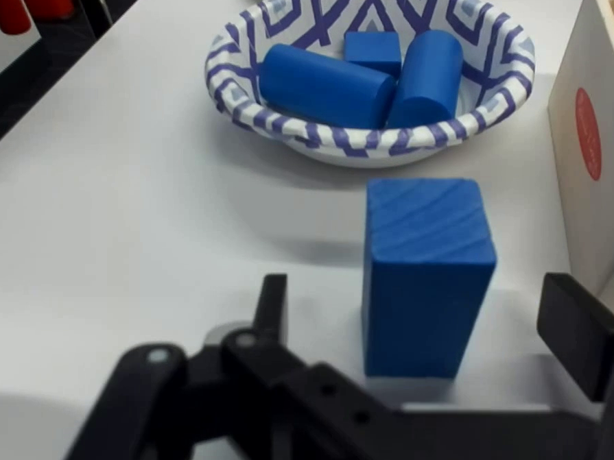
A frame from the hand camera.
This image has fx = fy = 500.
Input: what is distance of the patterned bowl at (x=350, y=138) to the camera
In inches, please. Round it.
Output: 7 in
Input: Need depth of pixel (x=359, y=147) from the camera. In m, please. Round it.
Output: 0.19 m
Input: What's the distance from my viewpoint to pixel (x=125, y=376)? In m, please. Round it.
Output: 0.10 m
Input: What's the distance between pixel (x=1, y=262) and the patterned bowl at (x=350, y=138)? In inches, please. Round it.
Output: 6 in
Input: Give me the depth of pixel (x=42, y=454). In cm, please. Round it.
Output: 15 cm
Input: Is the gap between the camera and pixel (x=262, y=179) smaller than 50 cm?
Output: yep
